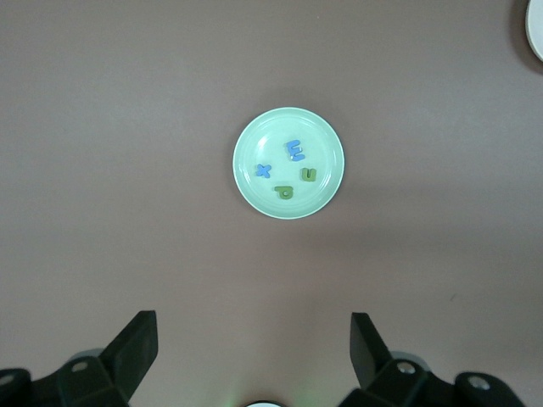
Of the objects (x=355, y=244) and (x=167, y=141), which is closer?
(x=167, y=141)

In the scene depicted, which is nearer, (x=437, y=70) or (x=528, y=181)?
(x=437, y=70)

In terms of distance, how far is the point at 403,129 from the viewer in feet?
1.993

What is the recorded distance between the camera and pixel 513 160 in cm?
62.1

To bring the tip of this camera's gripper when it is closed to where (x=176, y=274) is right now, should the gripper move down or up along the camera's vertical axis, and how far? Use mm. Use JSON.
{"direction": "down", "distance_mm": 71}

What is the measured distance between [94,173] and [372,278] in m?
0.575

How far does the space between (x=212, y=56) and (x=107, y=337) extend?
1.949 ft

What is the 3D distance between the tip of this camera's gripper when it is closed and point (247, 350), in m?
0.574

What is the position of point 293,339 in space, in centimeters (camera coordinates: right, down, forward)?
(4.1, 27.5, 68.1)

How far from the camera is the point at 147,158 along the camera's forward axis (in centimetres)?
61.2

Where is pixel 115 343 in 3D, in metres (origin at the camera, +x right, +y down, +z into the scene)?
(-0.058, 0.050, 0.120)

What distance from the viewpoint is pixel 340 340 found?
2.240ft

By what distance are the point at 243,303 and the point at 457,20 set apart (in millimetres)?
658

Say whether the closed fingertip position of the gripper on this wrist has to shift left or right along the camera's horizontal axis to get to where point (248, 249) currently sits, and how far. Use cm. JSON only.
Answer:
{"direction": "left", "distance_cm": 4.1}

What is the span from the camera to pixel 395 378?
100 millimetres

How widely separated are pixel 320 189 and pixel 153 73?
368 millimetres

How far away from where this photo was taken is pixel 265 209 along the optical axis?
2.012 ft

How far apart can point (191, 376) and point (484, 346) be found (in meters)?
0.625

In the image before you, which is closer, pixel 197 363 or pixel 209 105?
pixel 209 105

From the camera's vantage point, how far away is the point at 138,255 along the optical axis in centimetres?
64.5

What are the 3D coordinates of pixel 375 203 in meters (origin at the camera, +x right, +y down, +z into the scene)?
(0.195, -0.006, 0.632)

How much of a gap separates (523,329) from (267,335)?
53.6 cm

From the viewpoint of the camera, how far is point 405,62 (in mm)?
586

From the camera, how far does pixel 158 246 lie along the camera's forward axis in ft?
2.107

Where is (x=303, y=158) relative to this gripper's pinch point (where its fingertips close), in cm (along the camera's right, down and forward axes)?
(6.4, -15.3, 44.6)
